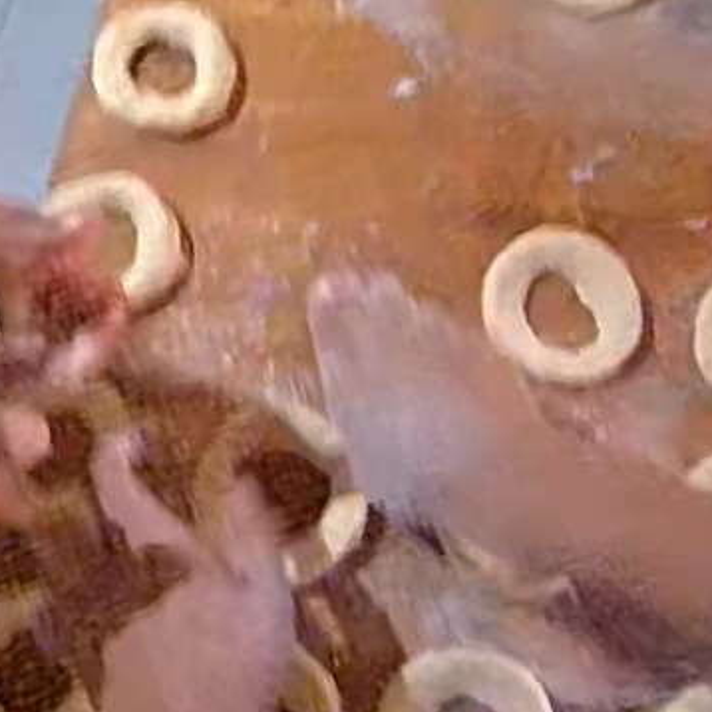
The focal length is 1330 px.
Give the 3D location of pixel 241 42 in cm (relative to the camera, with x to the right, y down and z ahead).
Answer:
(-6.1, -16.6, 70.5)

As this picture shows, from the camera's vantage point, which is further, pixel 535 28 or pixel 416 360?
pixel 535 28

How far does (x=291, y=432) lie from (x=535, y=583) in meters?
0.14

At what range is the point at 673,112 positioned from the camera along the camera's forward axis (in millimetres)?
685

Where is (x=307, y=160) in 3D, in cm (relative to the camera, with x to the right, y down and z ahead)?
(-2.5, -10.2, 68.9)

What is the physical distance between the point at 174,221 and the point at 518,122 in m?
0.18

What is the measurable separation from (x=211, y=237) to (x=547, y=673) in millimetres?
268

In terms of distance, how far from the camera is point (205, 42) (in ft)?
2.30

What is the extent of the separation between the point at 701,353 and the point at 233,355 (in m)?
0.23

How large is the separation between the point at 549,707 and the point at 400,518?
0.11 metres

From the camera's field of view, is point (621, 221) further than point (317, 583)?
Yes

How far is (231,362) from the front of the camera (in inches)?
25.61

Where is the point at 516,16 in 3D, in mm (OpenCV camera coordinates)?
(85, -181, 702)

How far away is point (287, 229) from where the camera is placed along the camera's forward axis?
2.213ft

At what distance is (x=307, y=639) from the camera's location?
0.59 meters

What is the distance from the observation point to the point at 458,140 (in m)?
0.69

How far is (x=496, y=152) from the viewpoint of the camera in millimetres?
683

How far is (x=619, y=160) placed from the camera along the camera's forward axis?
2.225 feet

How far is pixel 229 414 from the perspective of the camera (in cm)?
64.2

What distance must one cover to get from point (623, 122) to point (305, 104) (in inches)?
6.56
